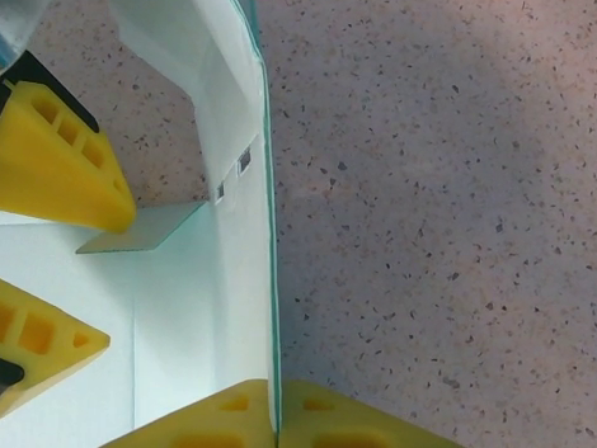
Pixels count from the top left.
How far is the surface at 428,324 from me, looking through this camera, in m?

0.226 m from the camera.

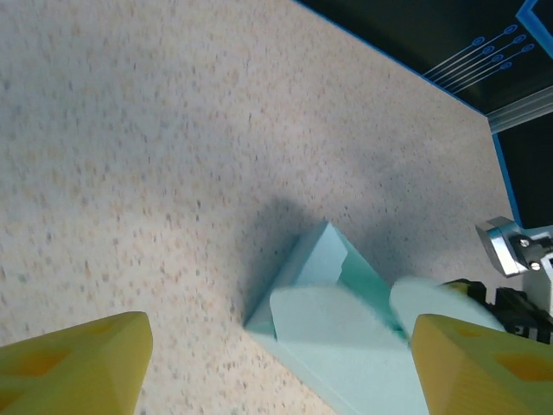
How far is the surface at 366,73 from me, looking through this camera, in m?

0.461 m from the camera.

